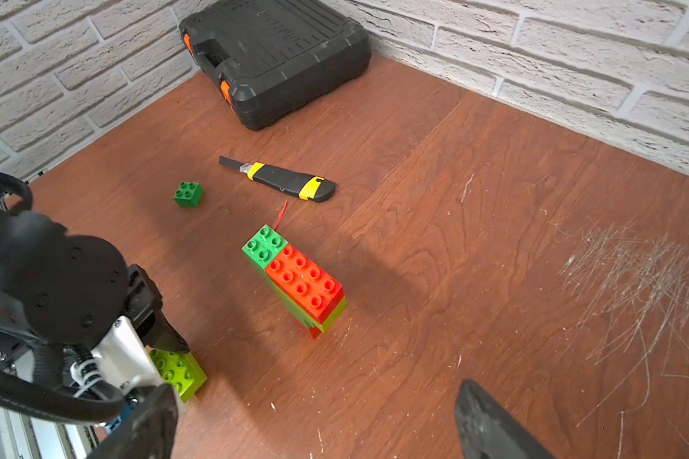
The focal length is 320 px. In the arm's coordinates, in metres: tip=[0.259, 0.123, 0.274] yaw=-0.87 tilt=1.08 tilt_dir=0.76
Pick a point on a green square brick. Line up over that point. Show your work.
Green square brick: pixel (264, 246)
Going straight down, the gripper lands at: (353, 443)
Gap right in the picture ≈ -0.067 m
Gap up in the picture ≈ 0.133 m
Picture right, in the arm's axes = (cos(yaw), sin(yaw)) = (cos(-0.87), sin(-0.87)) = (0.645, -0.764)
Picture up, in the arm's axes = (-sin(yaw), cos(yaw)) = (0.764, 0.645)
Move = gap right · picture right + gap up · picture up = -0.067 · (0.645, -0.764) + 0.133 · (0.764, 0.645) = (0.058, 0.137) m
Target = tip + move = (0.259, 0.123) + (0.058, 0.137) = (0.317, 0.260) m
Length of the move = √(0.058² + 0.137²) = 0.149 m
Lined up already (within 0.02 m)? 0.149 ≥ 0.02, so no
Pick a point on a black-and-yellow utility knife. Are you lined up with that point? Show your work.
Black-and-yellow utility knife: pixel (303, 186)
Going straight down, the gripper lands at: (353, 443)
Gap right in the picture ≈ -0.055 m
Gap up in the picture ≈ 0.293 m
Picture right, in the arm's axes = (cos(yaw), sin(yaw)) = (cos(-0.87), sin(-0.87)) = (0.645, -0.764)
Picture up, in the arm's axes = (-sin(yaw), cos(yaw)) = (0.764, 0.645)
Move = gap right · picture right + gap up · picture up = -0.055 · (0.645, -0.764) + 0.293 · (0.764, 0.645) = (0.188, 0.231) m
Target = tip + move = (0.259, 0.123) + (0.188, 0.231) = (0.447, 0.354) m
Length of the move = √(0.188² + 0.231²) = 0.298 m
Lined up (within 0.02 m)? 0.298 ≥ 0.02, so no
